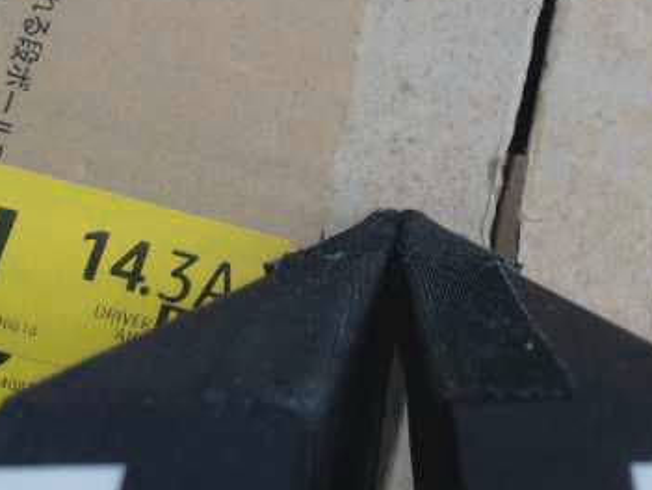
The point at (15, 294) is it farther from camera than the point at (491, 353)? Reply YES or NO. -> YES
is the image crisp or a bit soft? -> It's a bit soft, with fine detail and small print looking blurry.
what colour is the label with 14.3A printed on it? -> The label is yellow.
Along the viewing direction, how far away is the point at (641, 121)? -> That's 21.0 cm.
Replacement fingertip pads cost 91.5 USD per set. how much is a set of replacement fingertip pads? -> A set costs 91.5 USD.
Relative to the camera, is the point at (140, 145) farther off than the point at (476, 327)? Reply YES or NO. -> YES
Compute the depth of the sticker seen at (21, 275) in camera coordinates. -> I'd say 19.0 cm.
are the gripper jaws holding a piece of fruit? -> No, there's no fruit in the jaws.
